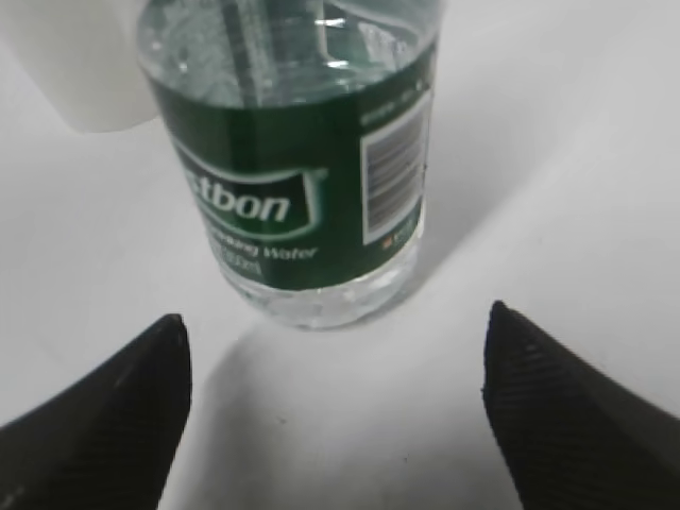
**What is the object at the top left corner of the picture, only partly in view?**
It is a plain whitish object with a rounded base, mostly cut off by the edge of the photo.

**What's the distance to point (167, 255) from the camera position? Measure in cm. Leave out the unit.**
17

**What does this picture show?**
A clear plastic water bottle with a green label stands on a white surface in front of two dark gripper fingers.

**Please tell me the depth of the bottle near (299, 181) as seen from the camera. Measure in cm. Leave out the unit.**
9

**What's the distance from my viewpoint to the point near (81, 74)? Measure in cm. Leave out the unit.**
19

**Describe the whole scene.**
A clear bottle of drinking water with a dark green label and a barcode stands on a white surface, with its top out of view. A whitish object is partly visible behind it at the upper left. Two dark gripper fingers reach in from the bottom corners, and the image is a little blurry.

